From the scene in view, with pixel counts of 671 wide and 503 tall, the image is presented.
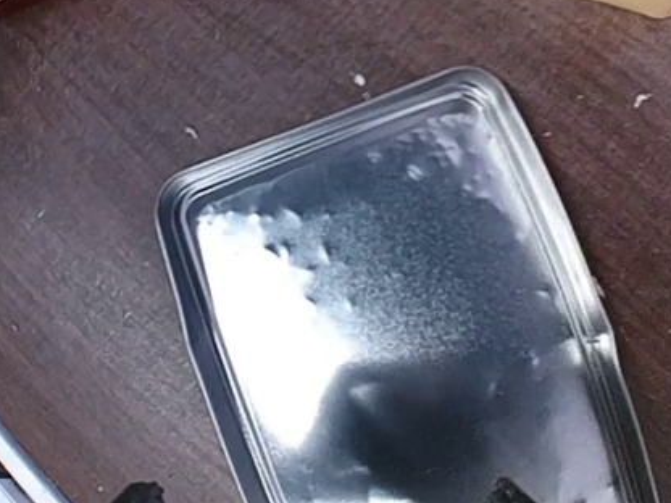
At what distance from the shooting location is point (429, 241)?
0.553 ft

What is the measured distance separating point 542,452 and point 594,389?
2.6 centimetres

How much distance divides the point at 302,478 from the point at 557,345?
9.0 centimetres

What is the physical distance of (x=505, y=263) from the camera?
0.543 ft

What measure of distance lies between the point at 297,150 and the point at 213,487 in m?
0.115

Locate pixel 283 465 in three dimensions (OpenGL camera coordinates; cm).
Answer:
(-1.6, -6.8, -16.6)

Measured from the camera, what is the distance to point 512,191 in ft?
0.549

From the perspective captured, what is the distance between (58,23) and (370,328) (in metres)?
0.174

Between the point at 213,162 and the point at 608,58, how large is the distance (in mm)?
143

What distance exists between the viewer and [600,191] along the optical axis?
168 millimetres

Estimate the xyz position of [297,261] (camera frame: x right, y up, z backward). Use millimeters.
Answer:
(-12, -3, -172)

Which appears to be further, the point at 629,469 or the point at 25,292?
the point at 25,292

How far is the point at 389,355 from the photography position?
0.166 metres

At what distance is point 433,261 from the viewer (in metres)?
0.168

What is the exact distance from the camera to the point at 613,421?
15.7 cm

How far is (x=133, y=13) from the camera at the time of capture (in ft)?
0.623

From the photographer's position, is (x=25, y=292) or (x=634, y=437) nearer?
(x=634, y=437)

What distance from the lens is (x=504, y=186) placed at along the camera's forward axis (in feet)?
0.550

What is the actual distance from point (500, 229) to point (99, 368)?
143mm

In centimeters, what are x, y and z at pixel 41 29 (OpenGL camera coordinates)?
(-12.4, 9.2, -19.4)

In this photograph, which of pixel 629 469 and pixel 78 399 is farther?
pixel 78 399
